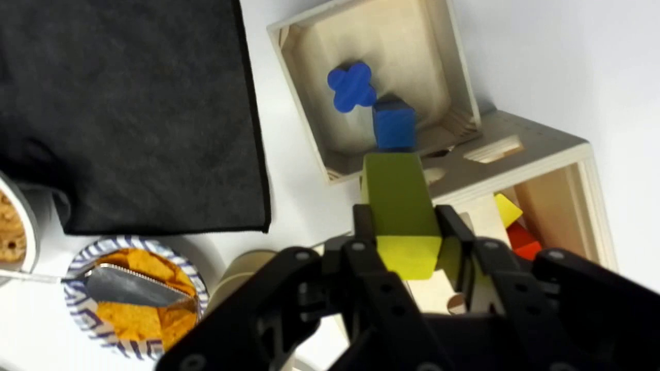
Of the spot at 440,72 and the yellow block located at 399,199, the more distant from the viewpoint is the spot at 440,72.
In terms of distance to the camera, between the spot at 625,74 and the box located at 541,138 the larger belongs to the spot at 625,74.
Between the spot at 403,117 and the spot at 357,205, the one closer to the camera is the spot at 357,205.
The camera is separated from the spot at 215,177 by 378 millimetres.
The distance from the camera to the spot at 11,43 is 335 millimetres.
